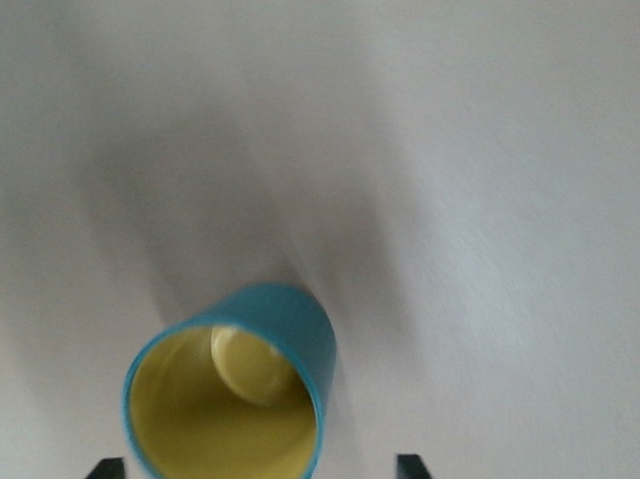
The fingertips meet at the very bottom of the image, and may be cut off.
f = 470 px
Operator: gripper has to go left to reach the cup @ (229, 388)? Return a boolean.
Robot: True
Operator: How far is the cup @ (229, 388) from me, looking through this camera? Give it in cm. Round it. Tell me briefly.
Robot: The camera is separated from the cup @ (229, 388) by 26 centimeters.
